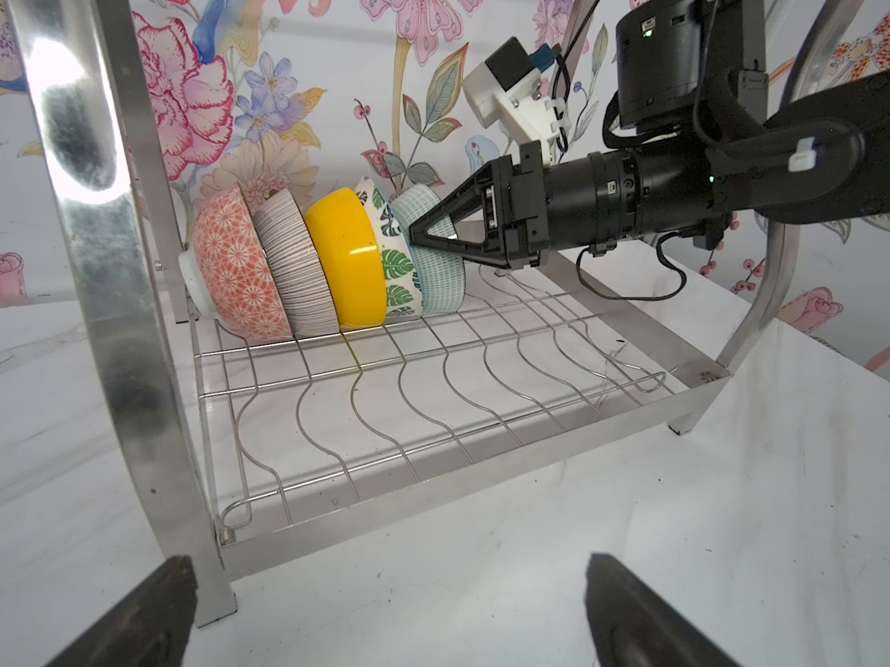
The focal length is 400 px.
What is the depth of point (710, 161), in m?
0.22
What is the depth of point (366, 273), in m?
0.29
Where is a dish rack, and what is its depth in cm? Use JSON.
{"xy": [355, 426], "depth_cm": 31.2}
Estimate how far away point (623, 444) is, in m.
0.33
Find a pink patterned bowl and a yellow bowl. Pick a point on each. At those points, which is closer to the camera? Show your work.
Pink patterned bowl: at (226, 246), depth ≈ 26.0 cm
Yellow bowl: at (339, 226), depth ≈ 29.2 cm
Depths: 26.0 < 29.2
Closer to the camera: pink patterned bowl
